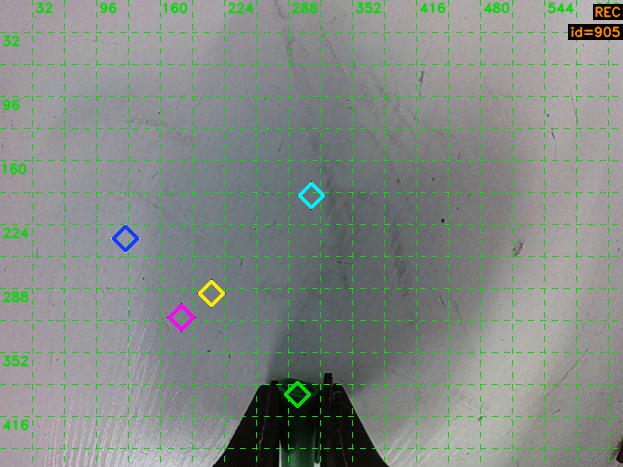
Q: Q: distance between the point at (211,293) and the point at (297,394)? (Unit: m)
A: 0.037
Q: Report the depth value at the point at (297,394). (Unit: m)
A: 0.082
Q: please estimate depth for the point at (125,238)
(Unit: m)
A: 0.090
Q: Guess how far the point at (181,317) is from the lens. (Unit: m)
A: 0.092
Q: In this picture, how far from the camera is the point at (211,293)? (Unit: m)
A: 0.092
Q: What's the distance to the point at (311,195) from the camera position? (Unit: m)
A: 0.090
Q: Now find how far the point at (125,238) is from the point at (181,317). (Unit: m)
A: 0.029
